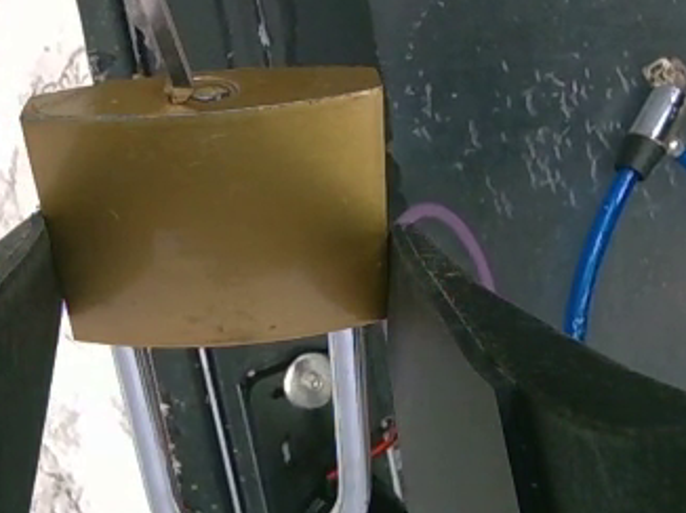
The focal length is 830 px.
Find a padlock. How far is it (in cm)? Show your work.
Pixel: (219, 219)
Endpoints: (47, 222), (387, 195)
Apparent size = sqrt((387 - 47)^2 + (222 - 195)^2) = 341 px
True size: about 5.5 cm
Distance = focal length * true size / apparent size = 830 * 5.5 / 341 = 13.4 cm
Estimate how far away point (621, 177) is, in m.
0.492
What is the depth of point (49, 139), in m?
0.127
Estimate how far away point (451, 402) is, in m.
0.090
